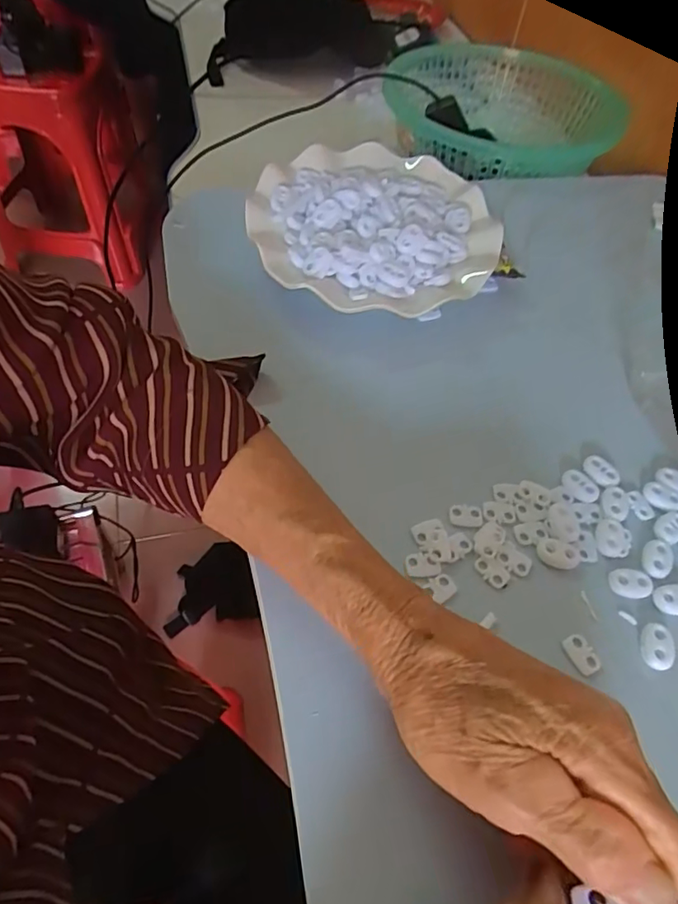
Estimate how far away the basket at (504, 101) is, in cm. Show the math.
Opposite edges: (381, 90), (628, 125)
True span ≈ 25.1 cm
Span in pixels = √((628 - 381)² + (125 - 90)²) = 249 px
Focal length ≈ 550 px
Depth = focal length · true span / span in pixels = 550 · 25.1 / 249 = 55.4 cm
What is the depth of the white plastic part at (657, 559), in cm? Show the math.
Opposite edges: (657, 539), (657, 580)
True span ≈ 2.2 cm
Span in pixels = 580 - 539 = 41 px
Depth = focal length · true span / span in pixels = 550 · 2.2 / 41 = 29.5 cm
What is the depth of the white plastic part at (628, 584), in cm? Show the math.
Opposite edges: (608, 580), (653, 588)
True span ≈ 2.4 cm
Span in pixels = √((653 - 608)² + (588 - 580)²) = 46 px
Depth = focal length · true span / span in pixels = 550 · 2.4 / 46 = 28.7 cm
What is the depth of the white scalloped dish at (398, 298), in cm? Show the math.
Opposite edges: (244, 216), (504, 237)
True span ≈ 19.1 cm
Span in pixels = √((504 - 244)² + (237 - 216)²) = 261 px
Depth = focal length · true span / span in pixels = 550 · 19.1 / 261 = 40.2 cm
